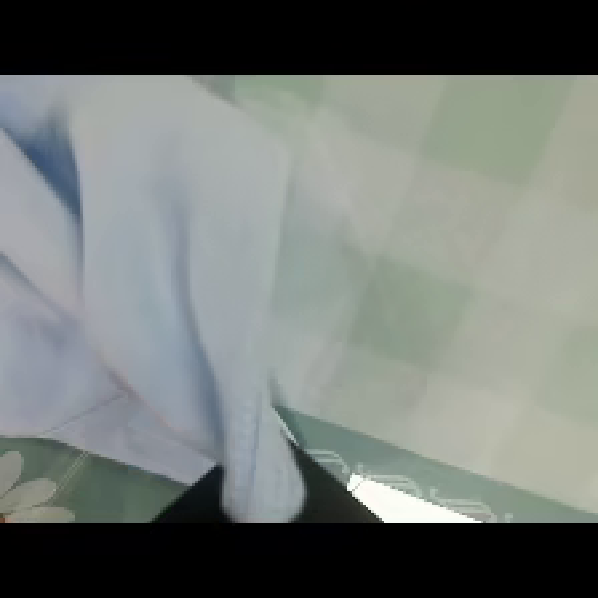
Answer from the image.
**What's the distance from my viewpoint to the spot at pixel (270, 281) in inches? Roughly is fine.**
about 10 inches

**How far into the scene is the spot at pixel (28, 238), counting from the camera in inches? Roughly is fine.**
about 10 inches

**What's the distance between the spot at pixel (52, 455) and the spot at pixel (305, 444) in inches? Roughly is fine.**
about 5 inches

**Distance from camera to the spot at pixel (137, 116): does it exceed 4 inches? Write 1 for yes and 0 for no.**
1

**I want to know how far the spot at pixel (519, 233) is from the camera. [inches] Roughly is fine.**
about 9 inches

